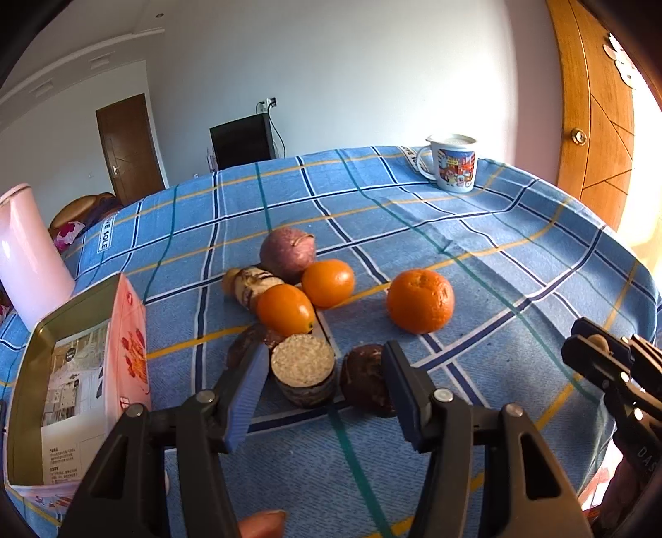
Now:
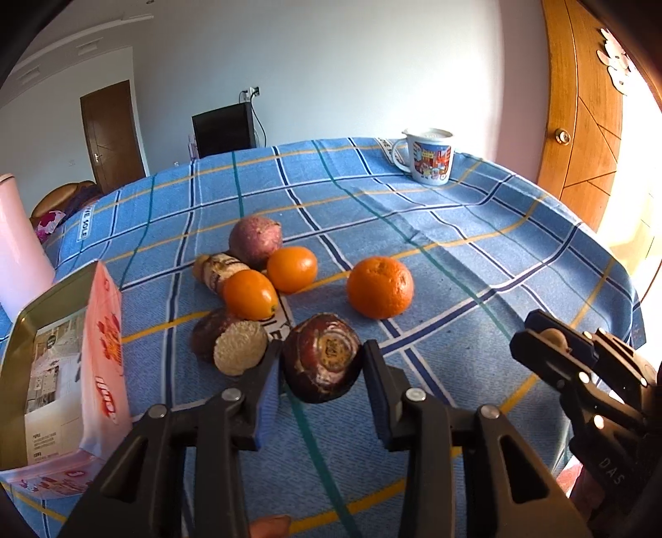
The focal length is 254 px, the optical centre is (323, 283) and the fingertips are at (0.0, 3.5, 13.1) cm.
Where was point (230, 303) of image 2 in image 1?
[265, 319]
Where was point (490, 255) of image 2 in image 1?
[522, 263]
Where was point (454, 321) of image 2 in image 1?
[493, 333]
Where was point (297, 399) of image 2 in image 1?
[341, 421]
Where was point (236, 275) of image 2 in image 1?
[271, 290]
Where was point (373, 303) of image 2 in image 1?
[415, 317]
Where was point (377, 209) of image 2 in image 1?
[407, 219]
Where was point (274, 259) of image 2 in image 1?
[310, 272]
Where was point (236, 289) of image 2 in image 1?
[271, 304]
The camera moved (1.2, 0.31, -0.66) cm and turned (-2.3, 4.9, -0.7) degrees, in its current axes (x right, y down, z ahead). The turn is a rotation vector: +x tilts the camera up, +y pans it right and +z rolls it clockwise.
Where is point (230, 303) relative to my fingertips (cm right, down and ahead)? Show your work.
Same point in image 1: (265, 319)
Lens distortion: too large to triangulate
Estimated depth ~ 16.6 cm
Right of the camera ~ -6.4 cm
Down from the camera ~ 1.4 cm
Offset = (right, down, depth) - fingertips = (-6.4, 1.4, 16.6) - (0.0, 3.5, 13.1) = (-6.4, -2.1, 3.5) cm
Is that point where the fingertips would close? no
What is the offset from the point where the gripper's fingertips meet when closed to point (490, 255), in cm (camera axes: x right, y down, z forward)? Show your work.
Same point in image 1: (522, 263)
Lens distortion: too large to triangulate
Estimated depth ~ 23.5 cm
Right of the camera ~ 18.5 cm
Down from the camera ~ -3.1 cm
Offset = (right, down, depth) - fingertips = (18.5, -3.1, 23.5) - (0.0, 3.5, 13.1) = (18.5, -6.6, 10.4) cm
Is that point where the fingertips would close? no
